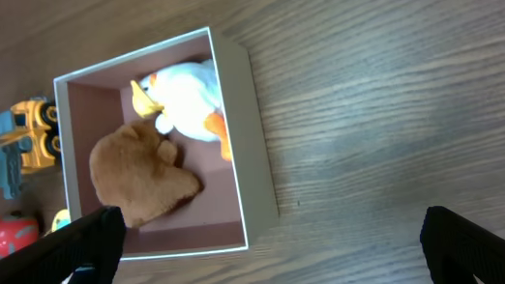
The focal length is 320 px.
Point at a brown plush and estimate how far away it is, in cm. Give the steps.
Position in the image: (142, 184)
Edge pixels: (114, 133), (163, 213)
Span in the image = sqrt((163 - 114)**2 + (213 - 133)**2) = 94 px
True span ~ 9.7 cm
Depth = focal length * true span / span in the image = 320 * 9.7 / 94 = 33.0 cm
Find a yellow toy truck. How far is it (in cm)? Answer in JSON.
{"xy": [24, 127], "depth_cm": 39.6}
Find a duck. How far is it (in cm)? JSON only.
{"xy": [177, 92], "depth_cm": 29.7}
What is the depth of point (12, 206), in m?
0.47
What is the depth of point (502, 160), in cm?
27.7
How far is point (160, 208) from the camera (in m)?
0.32
